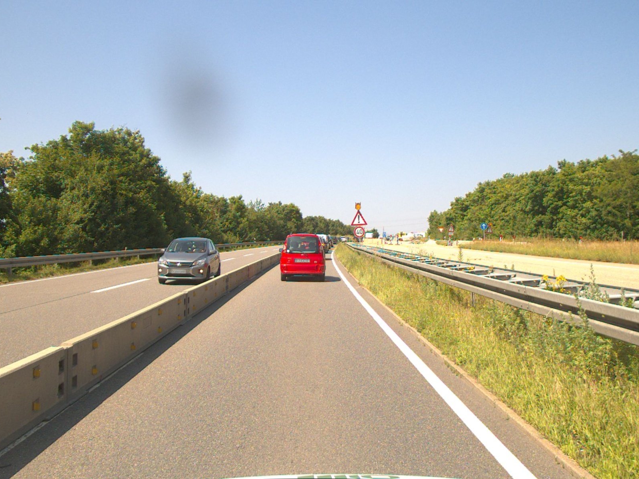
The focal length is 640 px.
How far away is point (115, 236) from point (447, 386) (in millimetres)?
35582

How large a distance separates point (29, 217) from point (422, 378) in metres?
28.7

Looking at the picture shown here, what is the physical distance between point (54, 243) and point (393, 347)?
28050mm

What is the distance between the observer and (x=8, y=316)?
40.8ft

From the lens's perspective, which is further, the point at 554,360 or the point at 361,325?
the point at 361,325

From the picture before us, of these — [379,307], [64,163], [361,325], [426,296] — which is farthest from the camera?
[64,163]

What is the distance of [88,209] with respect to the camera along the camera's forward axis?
37804 mm

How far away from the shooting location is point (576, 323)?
6.59 metres

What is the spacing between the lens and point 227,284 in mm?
17468

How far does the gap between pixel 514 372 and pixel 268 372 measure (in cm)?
270

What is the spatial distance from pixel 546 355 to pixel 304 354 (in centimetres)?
327

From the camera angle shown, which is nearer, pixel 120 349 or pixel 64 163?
pixel 120 349

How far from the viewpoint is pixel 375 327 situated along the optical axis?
1129 cm

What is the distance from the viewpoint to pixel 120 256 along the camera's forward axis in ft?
113

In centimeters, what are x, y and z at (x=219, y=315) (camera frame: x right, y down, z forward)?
(-197, 143, 1275)

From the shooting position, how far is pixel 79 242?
3680cm

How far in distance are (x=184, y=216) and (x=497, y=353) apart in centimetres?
5744

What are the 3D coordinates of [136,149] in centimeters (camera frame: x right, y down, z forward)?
(-1351, -639, 4757)

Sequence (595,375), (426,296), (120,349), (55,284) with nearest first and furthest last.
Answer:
(595,375) → (120,349) → (426,296) → (55,284)

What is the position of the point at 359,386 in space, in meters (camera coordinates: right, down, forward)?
(0.42, 1.47, 6.78)

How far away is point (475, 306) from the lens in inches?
446

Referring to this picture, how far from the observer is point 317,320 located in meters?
12.2

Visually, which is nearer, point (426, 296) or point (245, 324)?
point (245, 324)
